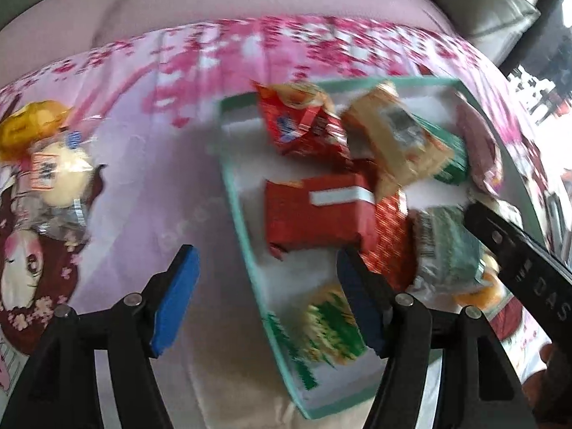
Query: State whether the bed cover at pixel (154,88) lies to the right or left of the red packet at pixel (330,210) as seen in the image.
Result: Left
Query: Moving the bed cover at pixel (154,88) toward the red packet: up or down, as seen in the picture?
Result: Down
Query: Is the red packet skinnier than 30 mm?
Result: No
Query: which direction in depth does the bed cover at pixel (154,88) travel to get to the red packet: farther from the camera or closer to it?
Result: Closer
